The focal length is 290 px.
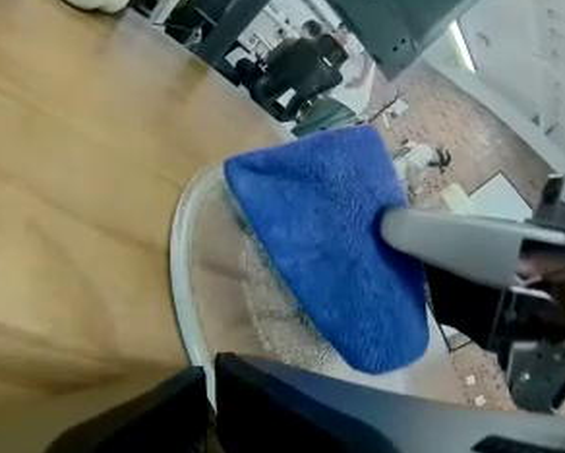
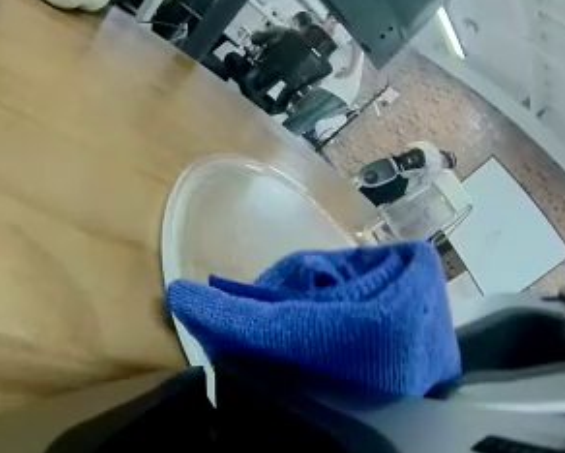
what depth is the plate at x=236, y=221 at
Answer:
188 mm
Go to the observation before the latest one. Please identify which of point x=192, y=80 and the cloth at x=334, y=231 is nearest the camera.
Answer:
The cloth at x=334, y=231
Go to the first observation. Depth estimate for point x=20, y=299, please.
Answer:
67 mm
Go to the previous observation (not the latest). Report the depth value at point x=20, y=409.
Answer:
52 mm
